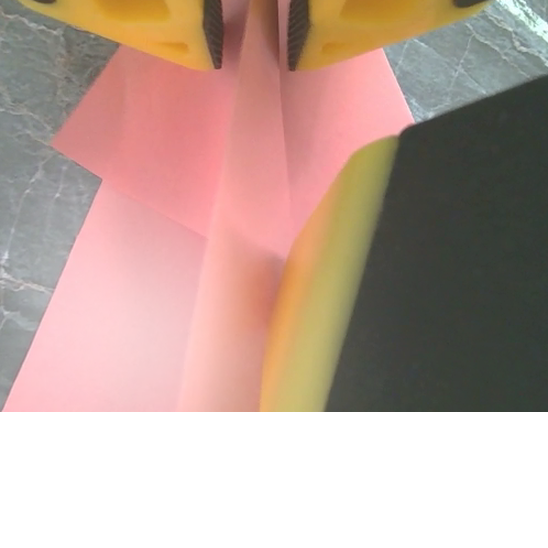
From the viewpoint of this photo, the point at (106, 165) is 9 centimetres away.
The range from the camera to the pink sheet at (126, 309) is 8 centimetres.
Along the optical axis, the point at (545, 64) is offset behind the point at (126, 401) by 3 centimetres.
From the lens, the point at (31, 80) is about 9 centimetres away.
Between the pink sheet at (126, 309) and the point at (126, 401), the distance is 2 centimetres.
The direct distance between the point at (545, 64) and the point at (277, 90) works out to 7 centimetres.
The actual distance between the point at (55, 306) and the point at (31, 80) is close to 5 centimetres.
